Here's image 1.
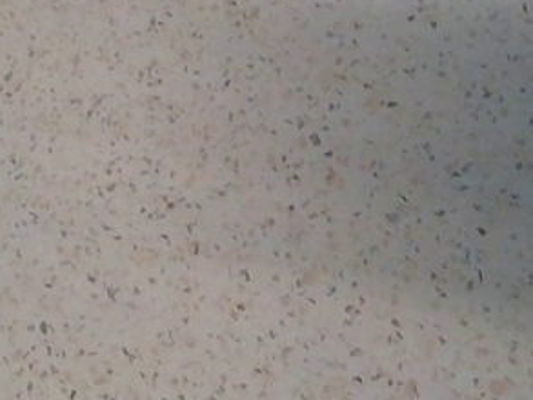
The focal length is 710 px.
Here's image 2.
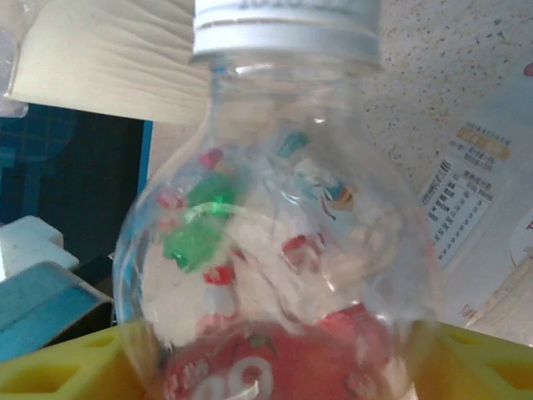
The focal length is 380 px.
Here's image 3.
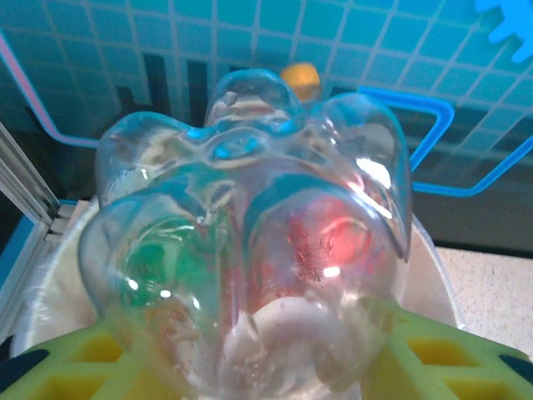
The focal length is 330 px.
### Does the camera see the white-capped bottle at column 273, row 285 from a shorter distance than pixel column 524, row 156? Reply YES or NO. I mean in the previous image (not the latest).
YES

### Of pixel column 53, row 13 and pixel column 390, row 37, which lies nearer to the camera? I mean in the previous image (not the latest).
pixel column 53, row 13

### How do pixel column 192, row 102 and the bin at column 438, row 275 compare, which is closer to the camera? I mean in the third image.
the bin at column 438, row 275

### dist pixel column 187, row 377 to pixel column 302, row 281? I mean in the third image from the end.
5.0 centimetres

